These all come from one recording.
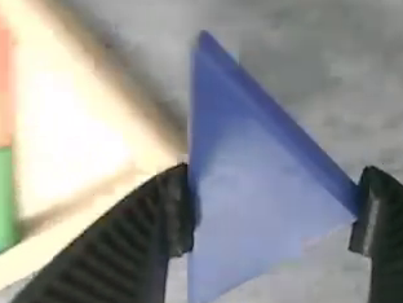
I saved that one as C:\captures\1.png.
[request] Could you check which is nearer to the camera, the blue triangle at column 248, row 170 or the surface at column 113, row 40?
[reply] The blue triangle at column 248, row 170 is nearer the lens.
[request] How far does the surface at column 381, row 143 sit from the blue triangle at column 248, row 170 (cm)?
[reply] Around 4.9 cm, point to point.
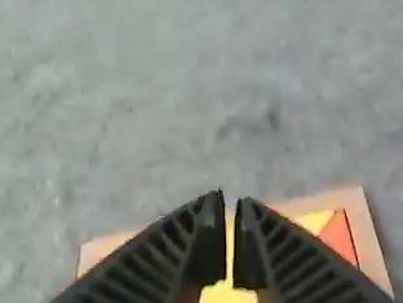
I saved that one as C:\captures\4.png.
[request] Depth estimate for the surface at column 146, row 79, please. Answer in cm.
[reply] Approximately 32.6 cm.
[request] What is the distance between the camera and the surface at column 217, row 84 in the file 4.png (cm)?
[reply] Somewhere near 30.8 cm.
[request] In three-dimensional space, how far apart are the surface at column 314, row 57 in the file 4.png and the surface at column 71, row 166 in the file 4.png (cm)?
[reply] Around 13.5 cm.
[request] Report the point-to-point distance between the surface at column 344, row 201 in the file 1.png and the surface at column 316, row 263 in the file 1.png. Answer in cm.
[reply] Looks like 6.2 cm.
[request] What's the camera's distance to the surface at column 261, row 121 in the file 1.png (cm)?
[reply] It's roughly 10.8 cm from the lens.
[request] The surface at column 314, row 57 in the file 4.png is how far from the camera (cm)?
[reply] The camera is 30.1 cm from the surface at column 314, row 57 in the file 4.png.
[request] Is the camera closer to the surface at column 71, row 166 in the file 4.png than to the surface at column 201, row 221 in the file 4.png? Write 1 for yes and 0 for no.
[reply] 0
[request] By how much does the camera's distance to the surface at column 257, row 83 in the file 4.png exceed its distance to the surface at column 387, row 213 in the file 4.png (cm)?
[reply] It's 7.0 cm deeper.
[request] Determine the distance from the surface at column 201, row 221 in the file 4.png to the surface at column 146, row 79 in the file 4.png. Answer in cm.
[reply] ~22.1 cm
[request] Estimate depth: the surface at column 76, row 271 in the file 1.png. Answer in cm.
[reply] Approximately 9.8 cm.
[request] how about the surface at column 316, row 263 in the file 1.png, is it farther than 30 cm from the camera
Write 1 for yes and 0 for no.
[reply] 0
